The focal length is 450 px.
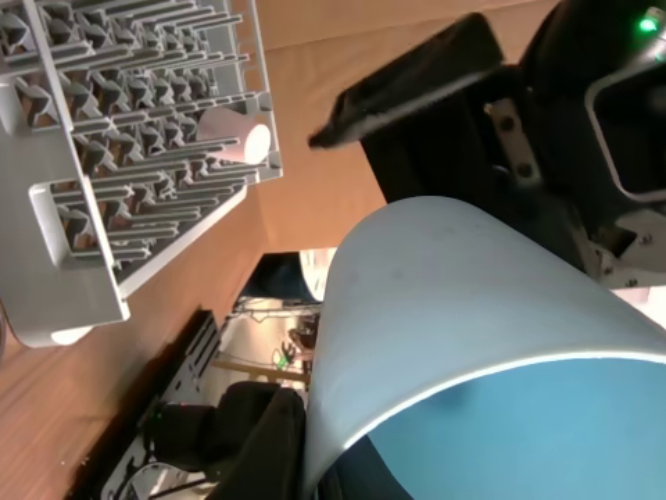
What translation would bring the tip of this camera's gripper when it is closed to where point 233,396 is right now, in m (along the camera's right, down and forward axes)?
(-0.093, 0.114, 0.353)

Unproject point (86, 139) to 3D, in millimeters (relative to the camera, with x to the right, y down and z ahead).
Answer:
(-232, -104, 409)

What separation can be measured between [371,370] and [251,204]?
0.84 m

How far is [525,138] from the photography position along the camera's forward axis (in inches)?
6.94

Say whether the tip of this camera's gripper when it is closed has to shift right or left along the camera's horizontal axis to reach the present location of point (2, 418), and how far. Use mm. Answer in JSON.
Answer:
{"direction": "left", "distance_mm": 244}

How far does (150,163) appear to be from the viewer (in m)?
0.50

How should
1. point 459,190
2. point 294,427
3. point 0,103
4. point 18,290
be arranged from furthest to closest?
point 18,290 → point 0,103 → point 459,190 → point 294,427

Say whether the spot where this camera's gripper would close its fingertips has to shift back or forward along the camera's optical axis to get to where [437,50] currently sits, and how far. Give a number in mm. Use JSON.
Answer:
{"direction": "forward", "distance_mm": 48}

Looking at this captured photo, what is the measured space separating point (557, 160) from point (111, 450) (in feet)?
1.52

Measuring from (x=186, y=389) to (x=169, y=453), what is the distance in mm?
105

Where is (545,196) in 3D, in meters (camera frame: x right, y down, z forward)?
(0.078, -0.020, 0.171)

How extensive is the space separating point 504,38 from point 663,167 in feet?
2.34

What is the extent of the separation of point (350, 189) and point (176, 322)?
0.46 metres

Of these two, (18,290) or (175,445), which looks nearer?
(18,290)

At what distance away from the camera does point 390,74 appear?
0.467ft

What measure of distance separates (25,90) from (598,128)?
31.9cm

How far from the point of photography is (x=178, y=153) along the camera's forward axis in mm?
539

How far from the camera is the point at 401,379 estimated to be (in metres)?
0.06

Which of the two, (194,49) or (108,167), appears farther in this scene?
(194,49)

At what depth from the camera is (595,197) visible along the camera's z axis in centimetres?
16.7

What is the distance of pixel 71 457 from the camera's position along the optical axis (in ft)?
1.27

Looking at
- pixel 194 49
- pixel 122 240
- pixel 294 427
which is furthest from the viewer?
pixel 194 49

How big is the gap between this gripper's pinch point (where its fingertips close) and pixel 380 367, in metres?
0.03

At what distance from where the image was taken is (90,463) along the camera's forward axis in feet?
1.35

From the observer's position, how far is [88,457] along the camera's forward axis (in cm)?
40.8

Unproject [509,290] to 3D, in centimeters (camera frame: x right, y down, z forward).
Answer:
(2.9, 0.7, 7.5)
